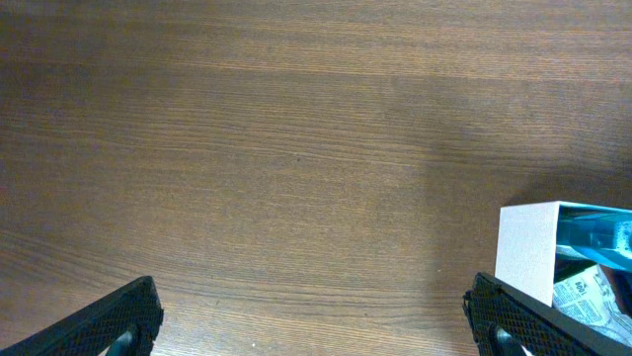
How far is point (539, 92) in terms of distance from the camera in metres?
0.354

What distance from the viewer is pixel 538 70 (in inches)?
14.07

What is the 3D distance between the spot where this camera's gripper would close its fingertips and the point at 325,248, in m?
0.260

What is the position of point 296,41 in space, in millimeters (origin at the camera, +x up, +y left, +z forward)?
(169, 25, 393)

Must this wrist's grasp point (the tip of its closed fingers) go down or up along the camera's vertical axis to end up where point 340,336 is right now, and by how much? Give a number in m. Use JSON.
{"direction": "down", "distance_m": 0.132}

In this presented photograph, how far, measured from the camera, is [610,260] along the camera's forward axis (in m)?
0.212

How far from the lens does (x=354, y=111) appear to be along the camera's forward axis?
14.64 inches

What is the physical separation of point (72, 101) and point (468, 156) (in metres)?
0.494

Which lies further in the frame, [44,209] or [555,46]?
[44,209]

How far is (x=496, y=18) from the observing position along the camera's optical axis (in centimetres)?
37.2

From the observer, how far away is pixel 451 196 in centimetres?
34.6

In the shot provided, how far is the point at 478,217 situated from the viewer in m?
0.340

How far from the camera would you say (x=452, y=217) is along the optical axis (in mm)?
343

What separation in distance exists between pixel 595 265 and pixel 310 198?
0.279 m

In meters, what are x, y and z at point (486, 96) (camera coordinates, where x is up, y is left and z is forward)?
(0.093, -0.191, 0.359)

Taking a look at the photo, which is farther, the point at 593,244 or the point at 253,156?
the point at 253,156

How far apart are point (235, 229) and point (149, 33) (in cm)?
28.4

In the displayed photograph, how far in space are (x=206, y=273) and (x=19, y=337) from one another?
23.6cm

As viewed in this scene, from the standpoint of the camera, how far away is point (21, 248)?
388 millimetres

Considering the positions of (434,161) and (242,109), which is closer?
(434,161)

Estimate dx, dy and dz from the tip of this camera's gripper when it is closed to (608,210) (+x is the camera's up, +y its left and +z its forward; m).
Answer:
(0.010, -0.220, 0.143)

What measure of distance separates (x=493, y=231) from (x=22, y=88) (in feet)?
2.008

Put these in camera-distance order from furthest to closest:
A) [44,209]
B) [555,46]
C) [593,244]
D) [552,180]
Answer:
[44,209]
[555,46]
[552,180]
[593,244]

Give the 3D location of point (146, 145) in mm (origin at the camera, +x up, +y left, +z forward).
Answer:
(40, 209, 392)

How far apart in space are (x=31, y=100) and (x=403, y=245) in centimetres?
50.8

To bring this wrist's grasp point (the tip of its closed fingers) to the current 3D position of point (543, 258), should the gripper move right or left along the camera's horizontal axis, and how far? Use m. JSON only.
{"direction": "right", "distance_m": 0.179}

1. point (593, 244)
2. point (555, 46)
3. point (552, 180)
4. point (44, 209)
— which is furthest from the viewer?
point (44, 209)
